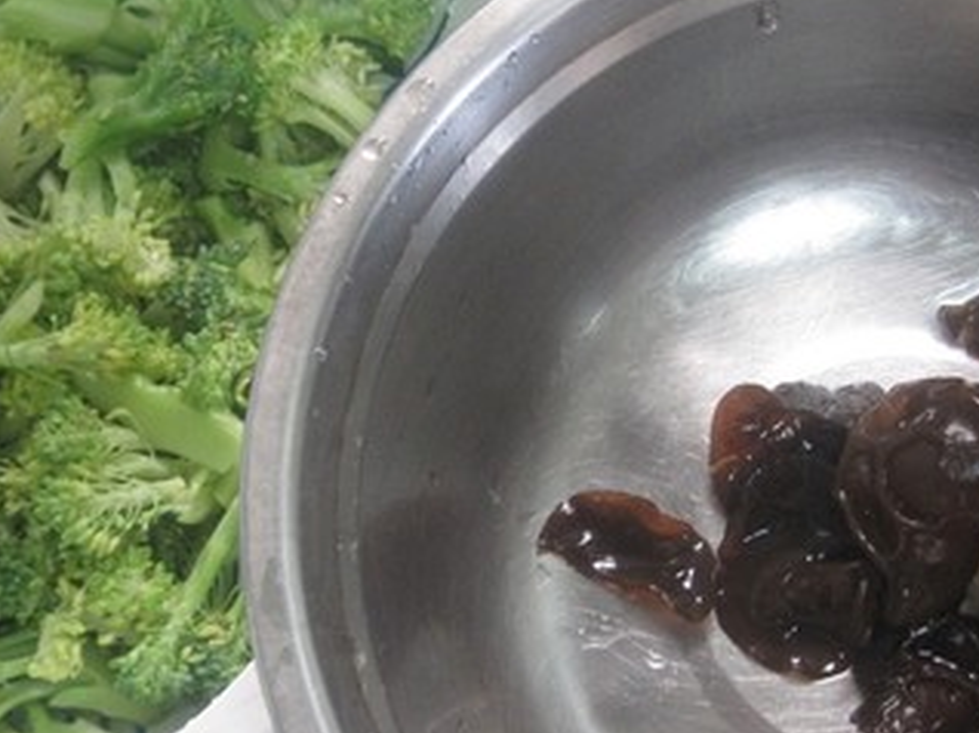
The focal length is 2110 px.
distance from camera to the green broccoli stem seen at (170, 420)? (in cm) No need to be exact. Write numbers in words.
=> Forty-two centimetres
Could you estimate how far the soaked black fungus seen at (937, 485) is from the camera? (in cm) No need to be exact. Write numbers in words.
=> Thirty-nine centimetres
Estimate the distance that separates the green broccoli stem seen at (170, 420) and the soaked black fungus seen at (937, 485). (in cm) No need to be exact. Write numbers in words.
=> Fifteen centimetres
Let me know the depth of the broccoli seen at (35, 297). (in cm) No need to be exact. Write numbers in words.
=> Forty-two centimetres
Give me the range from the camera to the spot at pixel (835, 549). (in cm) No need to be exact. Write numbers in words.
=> Forty-one centimetres
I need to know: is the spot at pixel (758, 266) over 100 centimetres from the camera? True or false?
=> False
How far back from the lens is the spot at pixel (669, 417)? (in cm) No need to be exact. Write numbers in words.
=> Forty-five centimetres
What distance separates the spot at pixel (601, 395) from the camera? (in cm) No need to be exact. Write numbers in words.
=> Forty-four centimetres
